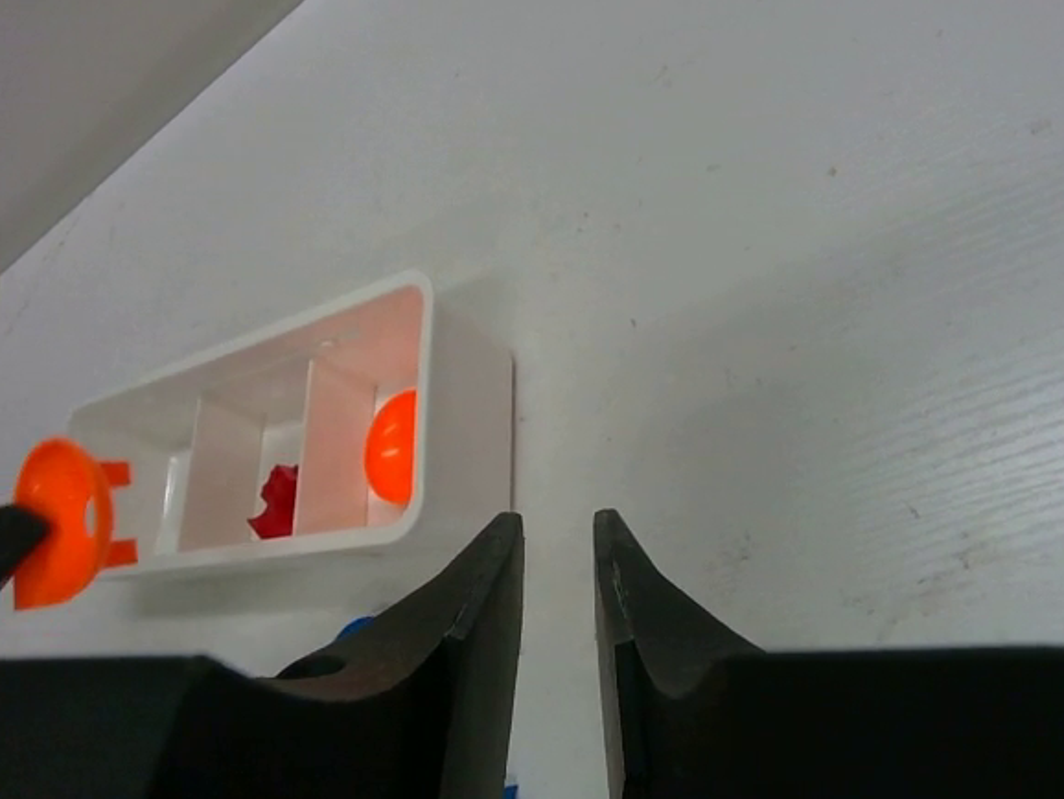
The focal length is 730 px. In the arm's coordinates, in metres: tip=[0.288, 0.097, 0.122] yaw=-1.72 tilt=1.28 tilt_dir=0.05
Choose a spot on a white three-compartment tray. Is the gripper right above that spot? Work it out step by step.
White three-compartment tray: pixel (288, 394)
Where the gripper would land: (749, 585)
Gap right in the image ≈ -0.215 m
Gap up in the image ≈ 0.107 m
Image right, in the arm's axes = (cos(yaw), sin(yaw)) = (cos(-1.72), sin(-1.72)) = (-0.149, -0.989)
Image up, in the arm's axes = (-sin(yaw), cos(yaw)) = (0.989, -0.149)
Move = gap right × image right + gap up × image up = -0.215 × (-0.149, -0.989) + 0.107 × (0.989, -0.149) = (0.138, 0.197) m
New position = tip + move = (0.288, 0.097) + (0.138, 0.197) = (0.426, 0.294) m
Distance to move = √(0.138² + 0.197²) = 0.241 m
Lined up (within 0.02 m)? 0.241 ≥ 0.02, so no
